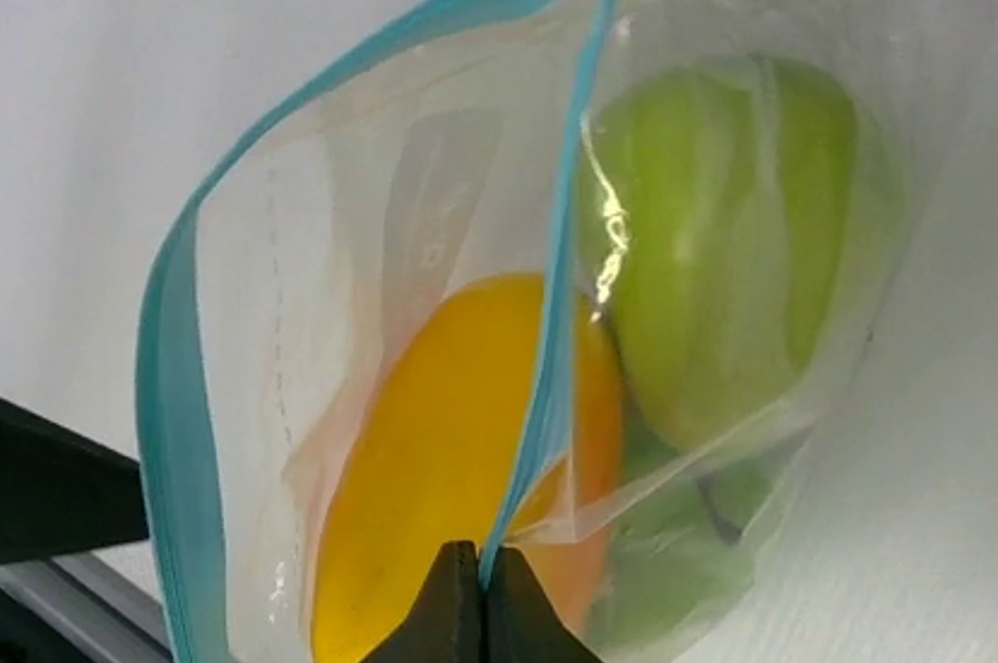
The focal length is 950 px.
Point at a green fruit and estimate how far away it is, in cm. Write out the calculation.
Pixel: (722, 174)
Endpoints: (679, 71), (797, 375)
Apparent size = sqrt((797 - 679)^2 + (375 - 71)^2) = 326 px
Real size ≈ 8.9 cm
Depth = focal length * real size / apparent size = 950 * 8.9 / 326 = 25.9 cm
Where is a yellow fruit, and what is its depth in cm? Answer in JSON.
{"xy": [429, 462], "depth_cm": 18.8}
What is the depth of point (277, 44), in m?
0.36
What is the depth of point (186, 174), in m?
0.39
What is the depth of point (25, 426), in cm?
14.0
